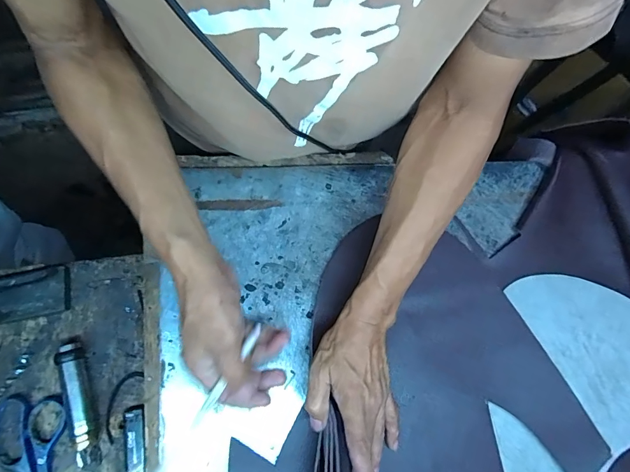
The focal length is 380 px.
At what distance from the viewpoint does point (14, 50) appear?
4.606 feet

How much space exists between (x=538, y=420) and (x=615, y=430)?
0.08 metres

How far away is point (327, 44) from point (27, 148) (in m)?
1.46

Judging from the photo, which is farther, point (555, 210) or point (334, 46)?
point (555, 210)

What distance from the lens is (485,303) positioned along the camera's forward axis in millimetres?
473

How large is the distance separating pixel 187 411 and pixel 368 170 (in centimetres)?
34.9

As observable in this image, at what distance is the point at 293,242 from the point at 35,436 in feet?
1.10

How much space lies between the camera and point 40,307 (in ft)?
1.32

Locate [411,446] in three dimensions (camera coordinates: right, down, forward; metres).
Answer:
(0.104, 0.228, 0.416)

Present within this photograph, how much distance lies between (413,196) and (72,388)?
0.39 meters

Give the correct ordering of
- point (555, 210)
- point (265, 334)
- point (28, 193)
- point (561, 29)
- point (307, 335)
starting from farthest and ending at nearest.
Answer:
point (28, 193) > point (555, 210) > point (307, 335) > point (265, 334) > point (561, 29)

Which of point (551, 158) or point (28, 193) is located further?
point (28, 193)

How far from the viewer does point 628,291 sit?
1.562ft

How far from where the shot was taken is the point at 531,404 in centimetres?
43.7

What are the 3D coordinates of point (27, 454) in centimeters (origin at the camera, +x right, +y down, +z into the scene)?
(-28.9, 22.0, 36.9)

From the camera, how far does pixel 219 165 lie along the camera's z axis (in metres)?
0.47

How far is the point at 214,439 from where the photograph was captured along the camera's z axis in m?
0.39

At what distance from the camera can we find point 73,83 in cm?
30.9

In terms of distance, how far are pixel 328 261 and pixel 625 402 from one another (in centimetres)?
36.8

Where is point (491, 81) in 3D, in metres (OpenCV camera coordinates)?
(0.139, -0.123, 0.308)

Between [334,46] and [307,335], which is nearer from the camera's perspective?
[334,46]

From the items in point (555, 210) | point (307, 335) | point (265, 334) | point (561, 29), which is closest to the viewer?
point (561, 29)

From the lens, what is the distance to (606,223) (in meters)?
0.51
